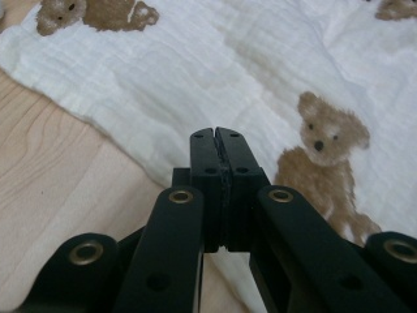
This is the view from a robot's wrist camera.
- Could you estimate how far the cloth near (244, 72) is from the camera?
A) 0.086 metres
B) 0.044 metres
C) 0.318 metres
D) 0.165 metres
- D
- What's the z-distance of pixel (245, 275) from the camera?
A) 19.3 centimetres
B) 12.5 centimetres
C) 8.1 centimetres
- B
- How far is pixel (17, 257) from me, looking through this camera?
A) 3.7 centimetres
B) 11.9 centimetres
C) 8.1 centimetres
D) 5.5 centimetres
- B
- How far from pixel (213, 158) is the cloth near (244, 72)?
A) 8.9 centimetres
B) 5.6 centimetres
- A
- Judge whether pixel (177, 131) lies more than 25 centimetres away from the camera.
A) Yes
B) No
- B
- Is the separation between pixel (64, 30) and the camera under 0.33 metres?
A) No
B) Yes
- B
